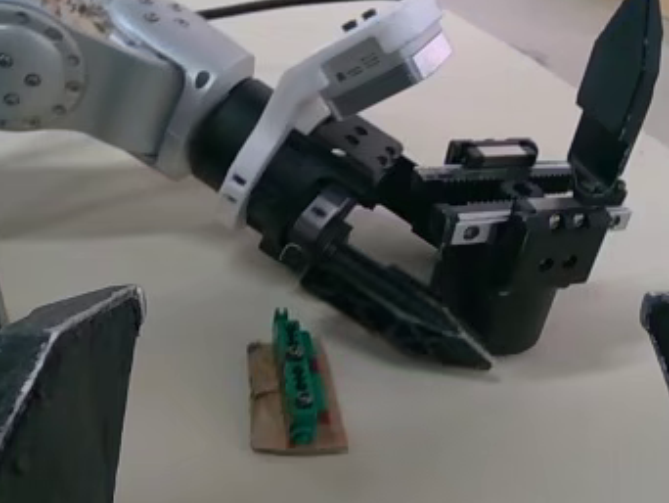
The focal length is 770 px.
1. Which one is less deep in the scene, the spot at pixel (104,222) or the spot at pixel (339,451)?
The nearer to the camera, of the spot at pixel (104,222) and the spot at pixel (339,451), is the spot at pixel (339,451).
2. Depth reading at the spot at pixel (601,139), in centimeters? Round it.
Seen from the camera, the spot at pixel (601,139) lies at a depth of 27 centimeters.
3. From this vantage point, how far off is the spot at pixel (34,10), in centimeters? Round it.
From the lens, the spot at pixel (34,10) is about 28 centimeters away.
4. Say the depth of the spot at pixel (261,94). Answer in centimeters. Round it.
The range from the camera to the spot at pixel (261,94) is 30 centimeters.
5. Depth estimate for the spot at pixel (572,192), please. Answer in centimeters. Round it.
In camera coordinates, the spot at pixel (572,192) has a depth of 27 centimeters.
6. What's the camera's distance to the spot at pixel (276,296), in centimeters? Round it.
The z-distance from the camera to the spot at pixel (276,296) is 30 centimeters.
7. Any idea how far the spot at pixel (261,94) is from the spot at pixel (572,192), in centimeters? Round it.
Measured point to point, the spot at pixel (261,94) and the spot at pixel (572,192) are 12 centimeters apart.
